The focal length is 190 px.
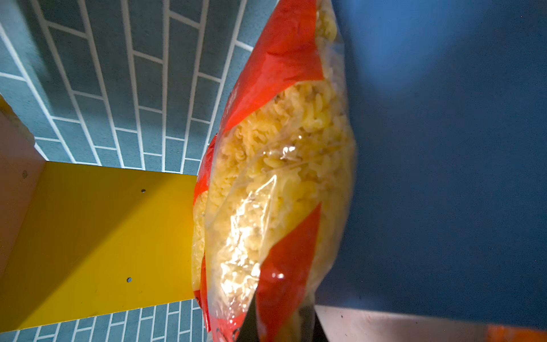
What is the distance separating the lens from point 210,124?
385 mm

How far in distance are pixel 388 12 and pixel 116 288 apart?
391 mm

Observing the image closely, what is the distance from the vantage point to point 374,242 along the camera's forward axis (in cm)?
9.0

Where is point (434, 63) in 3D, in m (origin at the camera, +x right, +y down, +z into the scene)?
(0.060, -0.041, 0.074)

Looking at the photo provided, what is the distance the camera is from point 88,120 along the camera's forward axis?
0.330 meters

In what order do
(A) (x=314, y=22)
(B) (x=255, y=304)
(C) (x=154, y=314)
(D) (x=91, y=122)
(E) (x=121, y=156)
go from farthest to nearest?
(C) (x=154, y=314) > (E) (x=121, y=156) > (D) (x=91, y=122) > (A) (x=314, y=22) > (B) (x=255, y=304)

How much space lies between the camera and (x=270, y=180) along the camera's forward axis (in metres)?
0.082

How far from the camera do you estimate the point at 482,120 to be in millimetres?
61

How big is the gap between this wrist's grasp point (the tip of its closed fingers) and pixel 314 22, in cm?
12.5

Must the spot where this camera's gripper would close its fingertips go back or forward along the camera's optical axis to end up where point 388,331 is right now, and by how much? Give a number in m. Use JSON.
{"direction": "forward", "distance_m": 0.123}

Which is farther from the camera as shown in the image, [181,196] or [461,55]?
[181,196]

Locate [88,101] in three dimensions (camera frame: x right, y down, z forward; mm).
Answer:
(-298, -114, 302)

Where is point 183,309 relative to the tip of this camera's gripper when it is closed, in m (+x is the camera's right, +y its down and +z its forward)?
(-0.358, 0.411, 0.631)

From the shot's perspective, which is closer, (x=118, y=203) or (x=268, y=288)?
(x=268, y=288)

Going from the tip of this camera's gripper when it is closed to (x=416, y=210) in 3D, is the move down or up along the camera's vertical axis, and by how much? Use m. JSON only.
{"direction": "up", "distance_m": 0.039}

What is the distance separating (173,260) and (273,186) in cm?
30.4

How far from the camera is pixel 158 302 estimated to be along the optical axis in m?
0.279

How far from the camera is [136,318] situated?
65.7 cm

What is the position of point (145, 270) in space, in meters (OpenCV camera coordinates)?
(-0.198, 0.128, 0.286)

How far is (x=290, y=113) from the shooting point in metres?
0.083

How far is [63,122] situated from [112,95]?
0.368 feet

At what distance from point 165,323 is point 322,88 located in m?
0.901

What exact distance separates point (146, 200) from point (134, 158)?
0.164 metres

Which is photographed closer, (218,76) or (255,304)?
(255,304)

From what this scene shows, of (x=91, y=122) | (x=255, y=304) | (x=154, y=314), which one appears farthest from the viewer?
(x=154, y=314)

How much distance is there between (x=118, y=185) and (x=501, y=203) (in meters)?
0.412

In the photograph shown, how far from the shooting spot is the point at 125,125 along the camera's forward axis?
0.351 m
